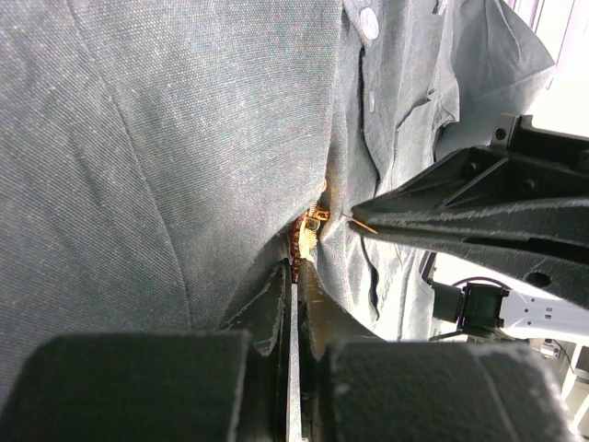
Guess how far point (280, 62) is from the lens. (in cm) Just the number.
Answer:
9.3
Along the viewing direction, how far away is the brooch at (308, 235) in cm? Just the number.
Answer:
14.2
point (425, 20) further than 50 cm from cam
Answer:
No
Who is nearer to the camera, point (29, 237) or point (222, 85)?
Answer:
point (29, 237)
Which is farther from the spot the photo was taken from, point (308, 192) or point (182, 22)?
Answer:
point (308, 192)
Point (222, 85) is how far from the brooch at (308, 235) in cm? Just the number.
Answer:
7.3
